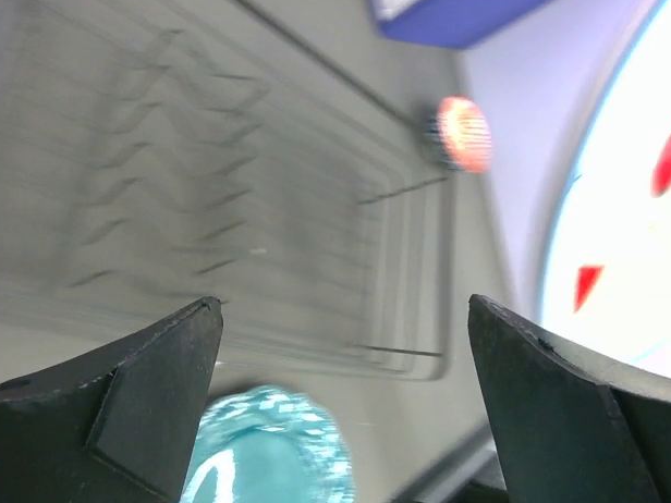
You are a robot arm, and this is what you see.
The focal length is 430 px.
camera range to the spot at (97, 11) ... 35.1 cm
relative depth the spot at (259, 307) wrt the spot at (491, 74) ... -36.9 cm
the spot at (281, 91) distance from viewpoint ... 47.5 cm
